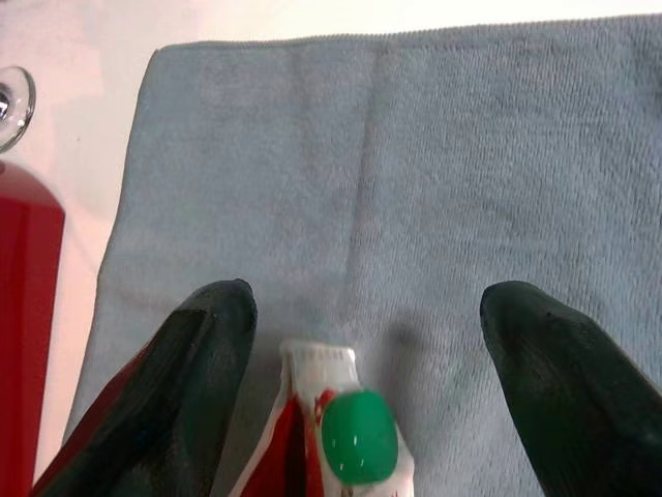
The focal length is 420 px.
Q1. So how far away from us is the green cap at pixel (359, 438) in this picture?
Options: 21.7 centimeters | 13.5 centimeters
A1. 13.5 centimeters

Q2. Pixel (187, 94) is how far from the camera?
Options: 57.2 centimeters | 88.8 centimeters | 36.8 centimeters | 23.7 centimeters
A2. 23.7 centimeters

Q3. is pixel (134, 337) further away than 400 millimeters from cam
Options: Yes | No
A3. No

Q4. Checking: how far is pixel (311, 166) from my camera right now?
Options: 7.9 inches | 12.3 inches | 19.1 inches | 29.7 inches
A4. 7.9 inches

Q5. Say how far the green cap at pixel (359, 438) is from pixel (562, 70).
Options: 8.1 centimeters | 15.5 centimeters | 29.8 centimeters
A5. 15.5 centimeters

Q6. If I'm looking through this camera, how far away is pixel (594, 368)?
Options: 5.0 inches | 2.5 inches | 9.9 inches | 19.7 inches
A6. 2.5 inches

